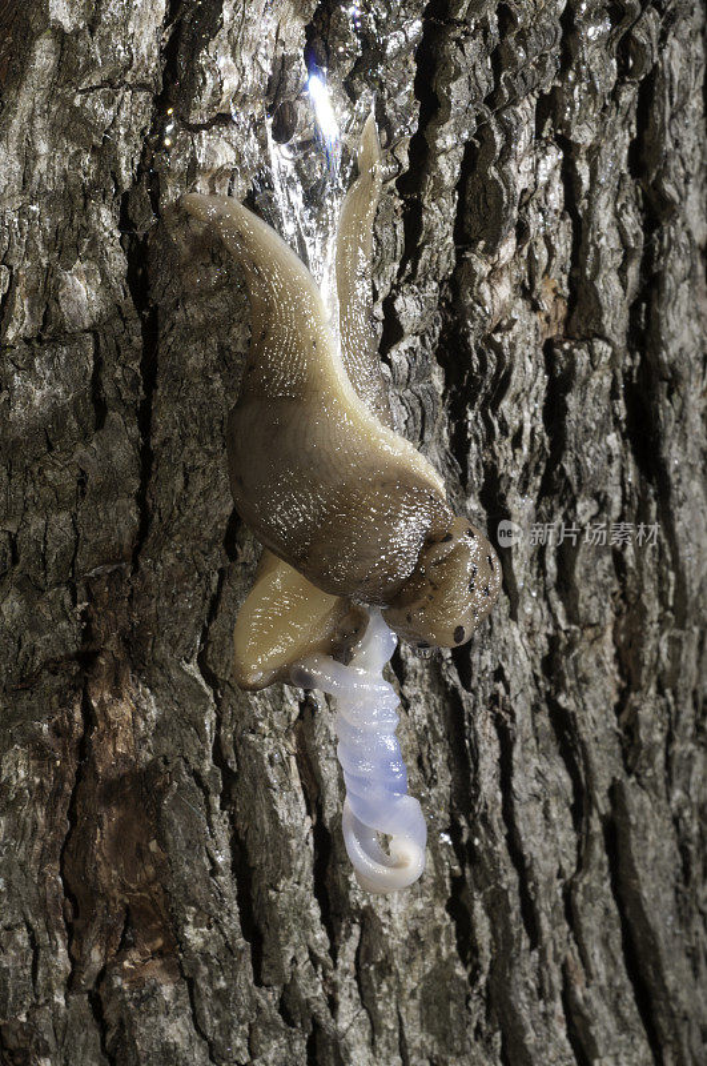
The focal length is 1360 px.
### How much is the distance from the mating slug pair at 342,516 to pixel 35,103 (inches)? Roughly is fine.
The distance of the mating slug pair at 342,516 from pixel 35,103 is about 3 inches.

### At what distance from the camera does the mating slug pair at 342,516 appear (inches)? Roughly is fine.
From the viewpoint of this photo, the mating slug pair at 342,516 is 9 inches away.

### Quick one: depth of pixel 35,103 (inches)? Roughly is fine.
The z-distance from the camera to pixel 35,103 is 9 inches.

